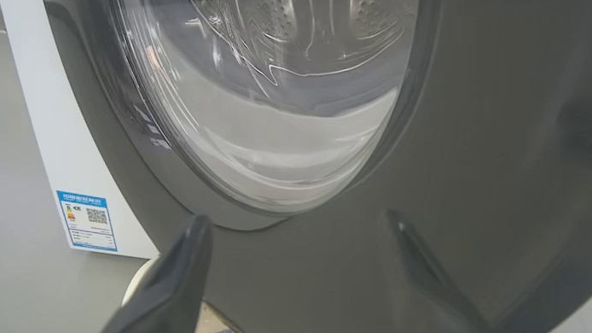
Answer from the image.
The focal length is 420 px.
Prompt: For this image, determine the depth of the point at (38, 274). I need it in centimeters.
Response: 61.3

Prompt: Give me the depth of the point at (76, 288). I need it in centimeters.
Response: 60.4

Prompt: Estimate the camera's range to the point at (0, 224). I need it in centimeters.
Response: 67.4

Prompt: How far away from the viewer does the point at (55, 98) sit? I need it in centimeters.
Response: 46.8

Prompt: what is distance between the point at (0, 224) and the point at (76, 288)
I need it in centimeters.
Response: 19.0

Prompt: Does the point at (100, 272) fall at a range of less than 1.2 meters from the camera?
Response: yes

